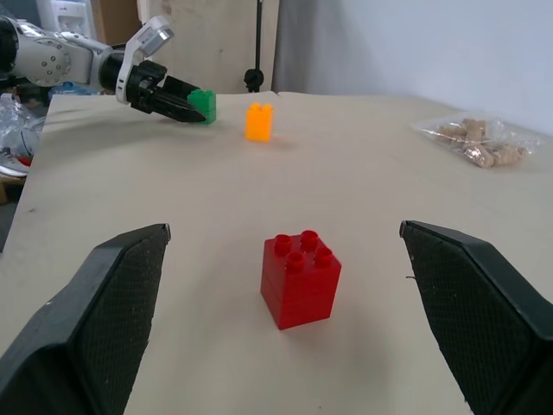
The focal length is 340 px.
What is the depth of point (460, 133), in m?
0.505
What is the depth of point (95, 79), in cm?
44.1
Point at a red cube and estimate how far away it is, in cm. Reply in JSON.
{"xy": [301, 277], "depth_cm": 16.7}
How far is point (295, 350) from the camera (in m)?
0.170
